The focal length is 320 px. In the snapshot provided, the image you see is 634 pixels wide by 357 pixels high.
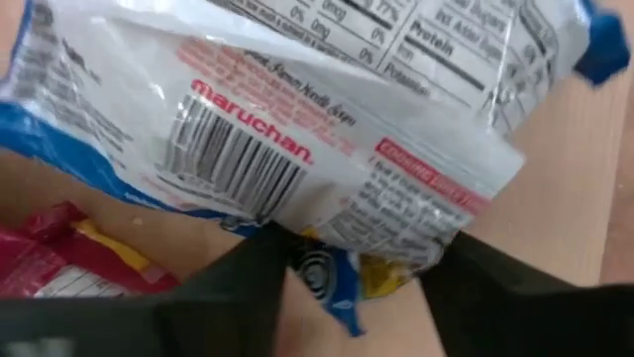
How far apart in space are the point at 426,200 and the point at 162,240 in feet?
0.306

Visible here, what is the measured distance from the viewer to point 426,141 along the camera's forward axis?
65 mm

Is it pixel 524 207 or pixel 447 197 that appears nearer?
pixel 447 197

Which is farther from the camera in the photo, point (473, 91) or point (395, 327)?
point (395, 327)

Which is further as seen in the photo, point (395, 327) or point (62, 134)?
point (395, 327)

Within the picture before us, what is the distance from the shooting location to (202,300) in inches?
1.78

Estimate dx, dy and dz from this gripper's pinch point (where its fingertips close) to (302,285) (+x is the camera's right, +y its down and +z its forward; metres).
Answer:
(-0.016, 0.020, 0.010)

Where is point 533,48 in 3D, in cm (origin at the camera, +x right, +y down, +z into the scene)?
(4.5, -2.8, 6.7)

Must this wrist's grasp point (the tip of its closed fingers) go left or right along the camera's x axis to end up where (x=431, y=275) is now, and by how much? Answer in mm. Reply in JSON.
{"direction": "right", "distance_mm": 21}

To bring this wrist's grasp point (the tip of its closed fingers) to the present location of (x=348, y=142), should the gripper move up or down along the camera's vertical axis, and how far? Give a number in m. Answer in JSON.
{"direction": "up", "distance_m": 0.026}

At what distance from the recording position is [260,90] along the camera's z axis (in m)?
0.063

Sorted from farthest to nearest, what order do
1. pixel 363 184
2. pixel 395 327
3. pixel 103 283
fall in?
pixel 395 327, pixel 103 283, pixel 363 184

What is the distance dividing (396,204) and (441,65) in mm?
30

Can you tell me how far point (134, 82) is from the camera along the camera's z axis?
0.067m

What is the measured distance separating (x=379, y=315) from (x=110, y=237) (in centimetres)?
10.3

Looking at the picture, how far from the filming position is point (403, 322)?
12.1 cm

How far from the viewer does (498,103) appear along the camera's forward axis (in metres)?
0.066

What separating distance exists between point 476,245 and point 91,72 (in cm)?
9.8

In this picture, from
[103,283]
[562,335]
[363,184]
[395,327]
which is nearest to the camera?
[562,335]

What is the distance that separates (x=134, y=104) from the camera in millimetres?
69

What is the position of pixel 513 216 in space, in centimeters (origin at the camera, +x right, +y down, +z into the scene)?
(6.8, 1.3, 11.0)

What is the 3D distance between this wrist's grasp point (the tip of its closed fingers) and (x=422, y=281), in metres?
0.028

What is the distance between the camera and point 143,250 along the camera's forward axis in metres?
0.116

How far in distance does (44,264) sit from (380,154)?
0.102 metres

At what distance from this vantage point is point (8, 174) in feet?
0.365

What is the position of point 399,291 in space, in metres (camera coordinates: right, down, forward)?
(0.030, 0.041, 0.118)

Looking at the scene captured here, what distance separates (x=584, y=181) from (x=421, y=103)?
84 millimetres
